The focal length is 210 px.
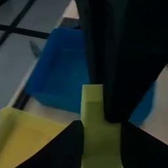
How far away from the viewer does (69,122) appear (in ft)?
1.472

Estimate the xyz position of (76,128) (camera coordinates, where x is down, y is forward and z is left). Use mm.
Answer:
(20, 93, 3)

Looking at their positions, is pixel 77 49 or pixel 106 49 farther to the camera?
pixel 77 49

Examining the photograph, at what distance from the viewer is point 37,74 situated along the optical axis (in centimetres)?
47.3

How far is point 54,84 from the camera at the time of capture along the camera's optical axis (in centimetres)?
50.9

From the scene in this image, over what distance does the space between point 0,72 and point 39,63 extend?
4.299ft

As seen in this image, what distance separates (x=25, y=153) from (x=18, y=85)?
1.219 meters

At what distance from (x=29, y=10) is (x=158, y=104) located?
1951 millimetres

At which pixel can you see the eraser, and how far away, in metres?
(100,149), 0.100 metres

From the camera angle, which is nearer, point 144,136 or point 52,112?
point 144,136

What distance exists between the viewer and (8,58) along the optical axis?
5.733 feet

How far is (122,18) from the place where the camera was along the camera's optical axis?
0.238ft

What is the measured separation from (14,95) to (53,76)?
0.333ft

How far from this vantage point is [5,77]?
163.5 centimetres

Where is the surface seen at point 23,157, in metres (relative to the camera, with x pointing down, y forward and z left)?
(0.146, 0.415, 0.120)

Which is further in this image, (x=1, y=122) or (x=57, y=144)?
(x=1, y=122)

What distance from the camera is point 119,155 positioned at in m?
0.101

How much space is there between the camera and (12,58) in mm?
1743
